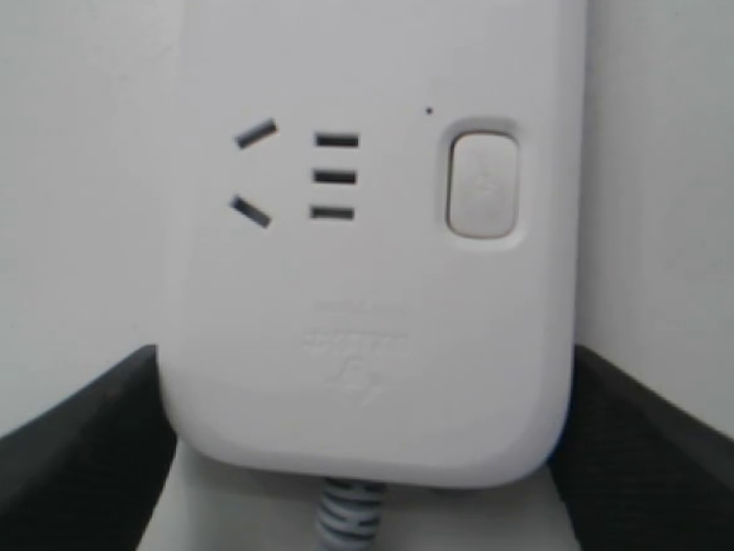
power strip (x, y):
(375,293)
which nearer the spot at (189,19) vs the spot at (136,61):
the spot at (189,19)
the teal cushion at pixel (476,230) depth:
not in view
